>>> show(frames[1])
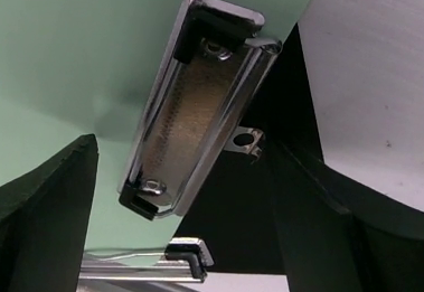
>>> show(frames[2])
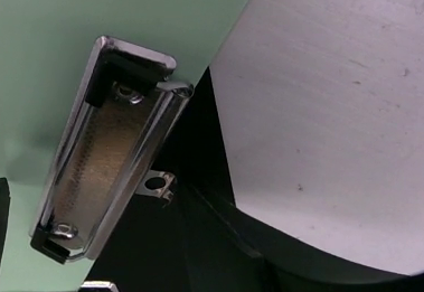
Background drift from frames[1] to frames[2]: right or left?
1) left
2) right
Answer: 1
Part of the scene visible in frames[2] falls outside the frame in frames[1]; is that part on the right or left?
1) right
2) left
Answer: 1
